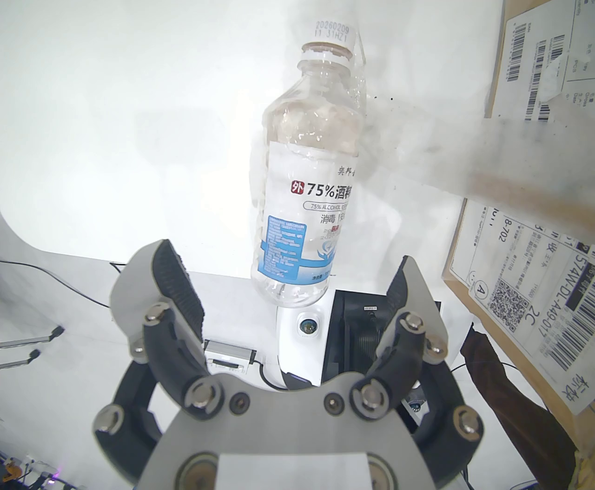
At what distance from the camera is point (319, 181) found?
0.390 feet

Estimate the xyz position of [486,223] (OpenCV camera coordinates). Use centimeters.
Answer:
(15.7, -1.8, 16.8)

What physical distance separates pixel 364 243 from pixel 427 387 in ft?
0.511

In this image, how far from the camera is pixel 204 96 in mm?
163

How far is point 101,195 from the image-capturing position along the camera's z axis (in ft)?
0.677

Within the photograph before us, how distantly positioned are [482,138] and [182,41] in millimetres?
233

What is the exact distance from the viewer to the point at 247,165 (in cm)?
18.6

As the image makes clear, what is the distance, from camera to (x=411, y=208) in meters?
0.199

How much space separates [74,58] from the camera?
0.497 feet

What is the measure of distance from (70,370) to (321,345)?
1765mm

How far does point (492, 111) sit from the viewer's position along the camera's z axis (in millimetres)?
152

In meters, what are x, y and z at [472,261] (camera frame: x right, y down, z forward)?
(0.160, 0.013, 0.186)

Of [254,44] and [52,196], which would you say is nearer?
[254,44]

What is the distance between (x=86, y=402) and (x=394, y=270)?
2.235 meters

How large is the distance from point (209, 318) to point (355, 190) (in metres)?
1.123

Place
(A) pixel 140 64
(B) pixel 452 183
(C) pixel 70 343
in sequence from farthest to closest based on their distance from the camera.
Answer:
1. (C) pixel 70 343
2. (B) pixel 452 183
3. (A) pixel 140 64

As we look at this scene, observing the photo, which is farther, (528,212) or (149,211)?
(149,211)

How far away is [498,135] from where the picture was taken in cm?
14.9

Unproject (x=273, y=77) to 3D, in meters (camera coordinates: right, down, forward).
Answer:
(-0.011, -0.122, 0.155)

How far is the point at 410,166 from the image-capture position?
18.2cm

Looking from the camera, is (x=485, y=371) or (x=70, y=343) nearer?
(x=485, y=371)

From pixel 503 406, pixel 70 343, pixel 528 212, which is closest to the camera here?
pixel 528 212

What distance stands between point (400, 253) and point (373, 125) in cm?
12.2
